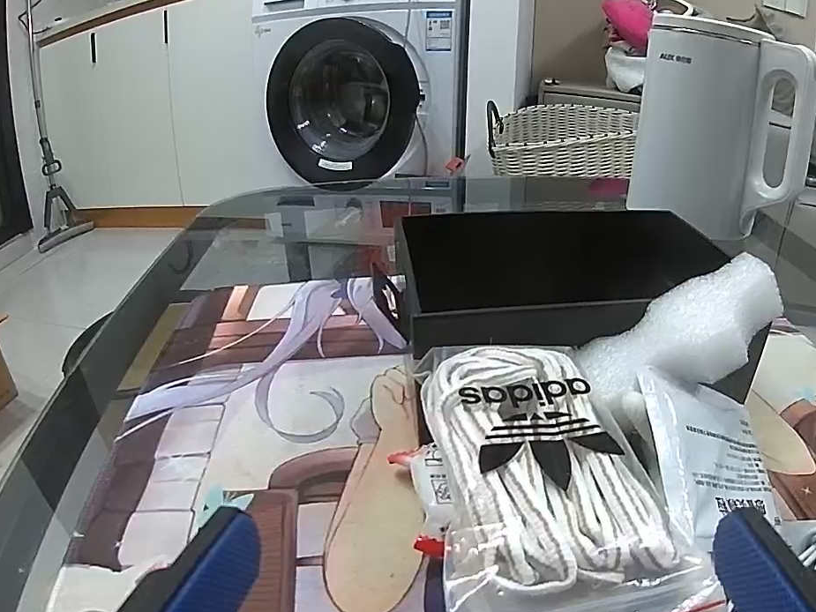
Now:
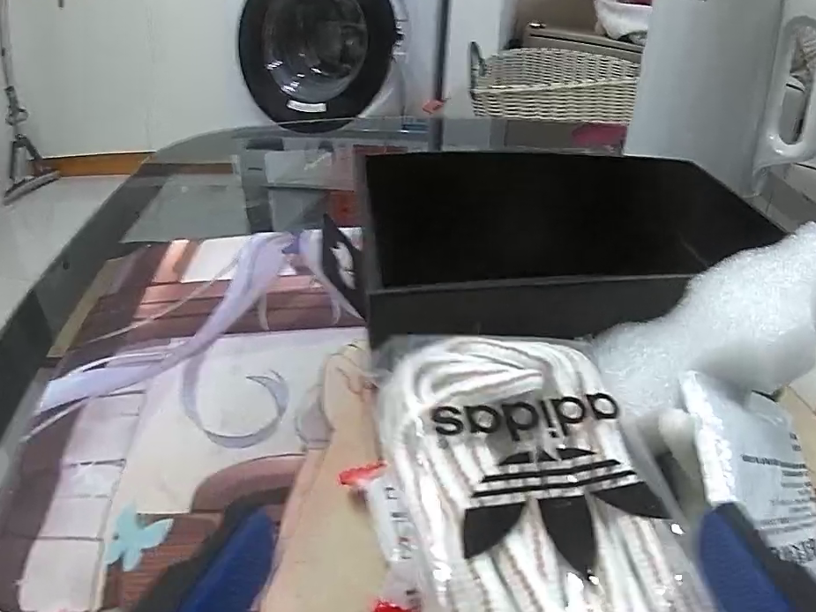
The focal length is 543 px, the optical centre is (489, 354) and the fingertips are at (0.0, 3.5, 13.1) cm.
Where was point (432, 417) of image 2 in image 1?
[459, 394]
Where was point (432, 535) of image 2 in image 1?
[460, 464]
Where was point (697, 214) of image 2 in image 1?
[672, 254]
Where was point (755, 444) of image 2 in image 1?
[702, 421]
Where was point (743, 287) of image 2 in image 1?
[686, 304]
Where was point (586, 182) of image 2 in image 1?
[577, 232]
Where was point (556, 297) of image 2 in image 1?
[548, 318]
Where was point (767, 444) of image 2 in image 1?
[715, 424]
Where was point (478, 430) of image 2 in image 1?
[491, 401]
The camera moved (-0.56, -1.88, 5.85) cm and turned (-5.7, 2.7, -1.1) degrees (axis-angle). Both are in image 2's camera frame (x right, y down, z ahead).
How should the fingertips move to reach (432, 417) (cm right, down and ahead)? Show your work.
In image 1: (459, 394)
Lens distortion: small
Corrected for the turn = (459, 394) rotated by (5.7, -2.7, 1.1) degrees = (433, 339)
Shift in y = 339 - 417 = -78 px
Pixels from centre = 339 - 354 = -15 px
Depth = (focal length × move down - pixels from centre × move ahead) / shift = (543 × (-1.88) - (-15) × 5.85) / (-78) = (-1020.84 - (-87.75)) / (-78) = -933.09 / (-78) = 12.0 cm
Right of the camera = (x - centre x) × depth / focal length = (432 - 489) × 12.0 / 543 = -1.3 cm
Down from the camera = (y - centre y) × depth / focal length = (417 - 354) × 12.0 / 543 = 1.4 cm
From the fingertips = (right, down, depth) - fingertips = (-1.3, 1.4, 12.0) - (0.0, 3.5, 13.1) = (-1.3, -2.1, -1.1) cm
Between the fingers? no
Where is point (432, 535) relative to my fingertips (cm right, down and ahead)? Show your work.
In image 1: (460, 464)
Lens distortion: small
Corrected for the turn = (460, 464) rotated by (5.7, -2.7, 1.1) degrees = (433, 408)
Shift in y = 408 - 535 = -127 px
Pixels from centre = 408 - 354 = 54 px
Depth = (focal length × move down - pixels from centre × move ahead) / shift = (543 × (-1.88) - 54 × 5.85) / (-127) = (-1020.84 - 315.9) / (-127) = -1336.74 / (-127) = 10.5 cm
Right of the camera ≈ -1.2 cm
Down from the camera ≈ 3.7 cm
From the fingertips = (right, down, depth) - fingertips = (-1.2, 3.7, 10.5) - (0.0, 3.5, 13.1) = (-1.2, 0.2, -2.6) cm
Between the fingers? yes
